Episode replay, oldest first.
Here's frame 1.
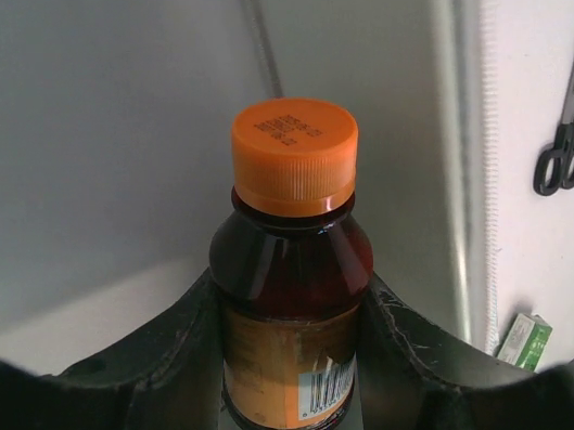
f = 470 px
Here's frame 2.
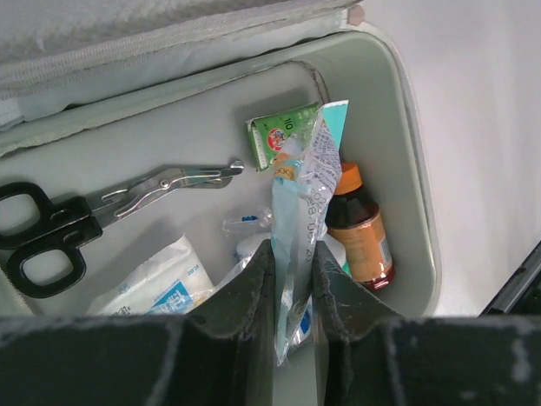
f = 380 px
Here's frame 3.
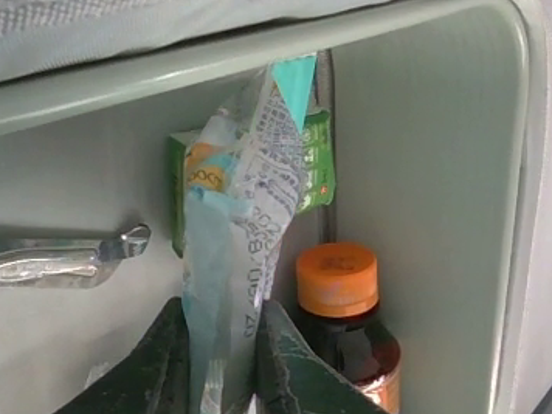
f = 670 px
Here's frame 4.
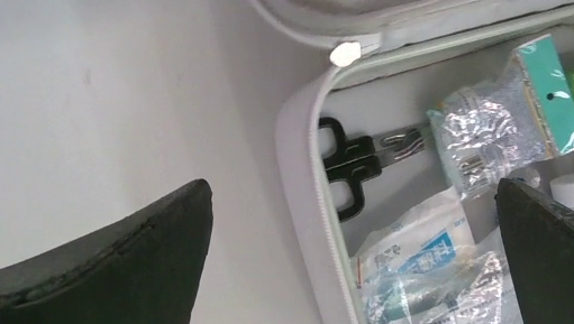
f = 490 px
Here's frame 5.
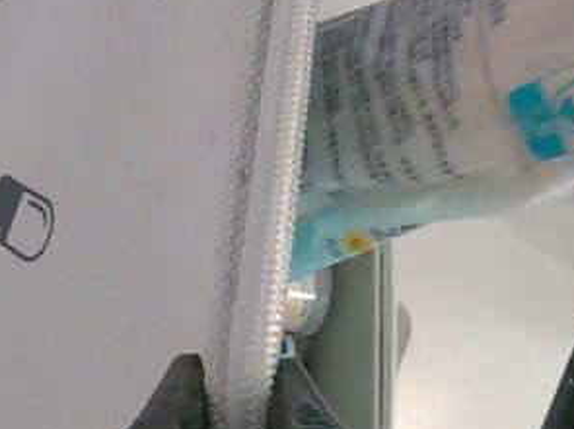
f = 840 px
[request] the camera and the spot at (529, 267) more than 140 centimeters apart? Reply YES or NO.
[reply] NO
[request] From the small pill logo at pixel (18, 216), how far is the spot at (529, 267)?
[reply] 40.6 centimeters
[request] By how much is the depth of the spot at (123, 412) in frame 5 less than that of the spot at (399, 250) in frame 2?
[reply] 14.7 centimeters
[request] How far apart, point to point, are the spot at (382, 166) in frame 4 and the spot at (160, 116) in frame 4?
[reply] 13.0 centimeters
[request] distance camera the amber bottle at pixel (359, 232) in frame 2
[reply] 27.9 centimeters
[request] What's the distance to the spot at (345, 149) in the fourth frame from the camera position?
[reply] 28.4 centimeters
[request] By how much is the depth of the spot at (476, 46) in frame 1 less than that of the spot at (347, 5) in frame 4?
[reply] 9.7 centimeters
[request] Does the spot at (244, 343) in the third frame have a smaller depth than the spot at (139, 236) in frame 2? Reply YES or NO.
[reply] YES
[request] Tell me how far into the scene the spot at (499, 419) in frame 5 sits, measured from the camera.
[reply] 50.0 centimeters
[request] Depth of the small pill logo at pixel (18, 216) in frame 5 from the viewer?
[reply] 20.9 centimeters
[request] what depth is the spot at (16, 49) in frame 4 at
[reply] 26.7 centimeters
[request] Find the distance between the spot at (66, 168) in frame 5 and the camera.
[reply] 19.5 centimeters
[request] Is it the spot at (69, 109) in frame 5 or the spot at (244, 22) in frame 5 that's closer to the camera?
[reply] The spot at (244, 22) in frame 5
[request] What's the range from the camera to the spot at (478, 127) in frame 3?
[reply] 21.3 centimeters
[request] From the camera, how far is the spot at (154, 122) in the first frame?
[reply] 14.4 centimeters
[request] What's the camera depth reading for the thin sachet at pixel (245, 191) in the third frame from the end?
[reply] 11.6 centimeters
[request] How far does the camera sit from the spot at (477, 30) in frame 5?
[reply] 15.7 centimeters
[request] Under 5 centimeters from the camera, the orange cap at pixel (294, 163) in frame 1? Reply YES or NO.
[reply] NO
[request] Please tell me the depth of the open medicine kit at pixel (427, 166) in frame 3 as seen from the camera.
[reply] 22.8 centimeters
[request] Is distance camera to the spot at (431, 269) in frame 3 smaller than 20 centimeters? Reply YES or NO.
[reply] NO
